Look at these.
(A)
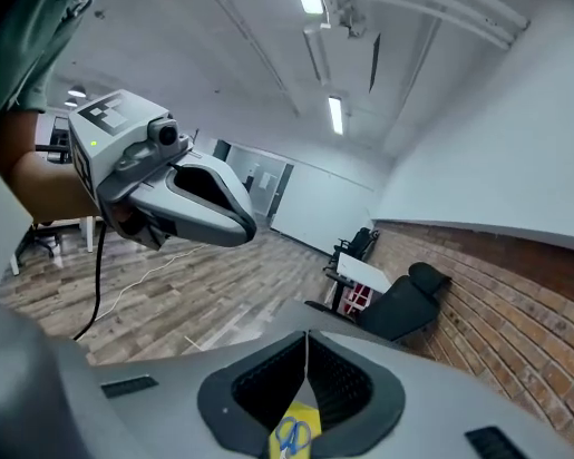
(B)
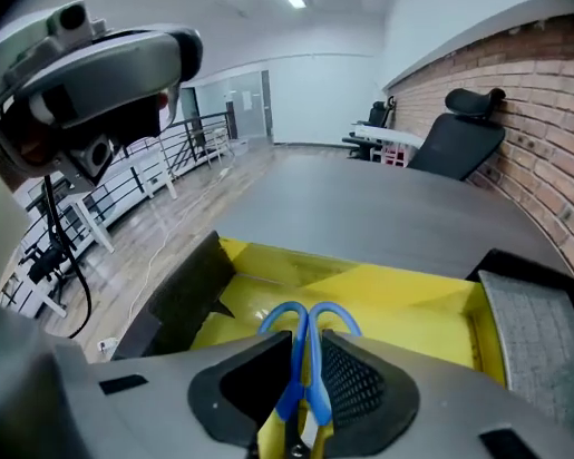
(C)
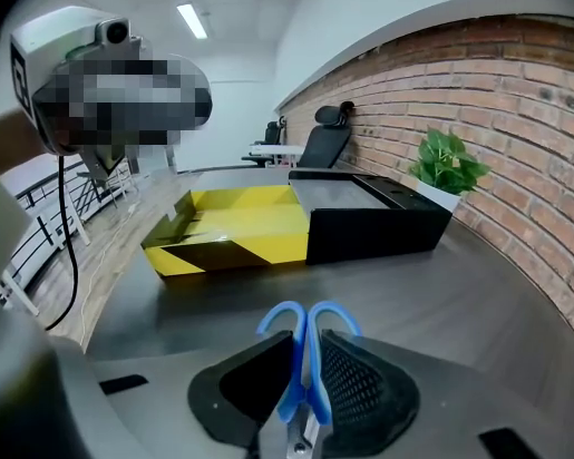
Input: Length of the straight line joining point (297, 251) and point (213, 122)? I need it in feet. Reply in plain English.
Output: My estimate is 14.5 feet.
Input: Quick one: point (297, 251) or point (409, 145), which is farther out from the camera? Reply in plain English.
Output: Point (409, 145) is more distant.
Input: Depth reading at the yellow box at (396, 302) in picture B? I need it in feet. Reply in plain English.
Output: 0.4 feet or so.
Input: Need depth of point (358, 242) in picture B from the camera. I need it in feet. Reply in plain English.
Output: 0.6 feet or so.
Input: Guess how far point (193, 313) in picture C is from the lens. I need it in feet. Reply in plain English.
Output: 0.5 feet or so.
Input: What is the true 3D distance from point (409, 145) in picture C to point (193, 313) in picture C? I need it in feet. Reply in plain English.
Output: Best guess: 2.7 feet.
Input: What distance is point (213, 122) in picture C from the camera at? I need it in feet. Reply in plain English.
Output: Point (213, 122) in picture C sits about 11.4 feet away.
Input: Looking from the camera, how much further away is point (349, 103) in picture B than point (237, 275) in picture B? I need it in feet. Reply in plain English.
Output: Roughly 9.3 feet.
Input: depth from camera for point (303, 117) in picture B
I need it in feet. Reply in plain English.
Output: Depth: 11.5 feet.
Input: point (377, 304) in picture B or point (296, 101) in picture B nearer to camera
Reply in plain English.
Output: It's point (377, 304) in picture B.
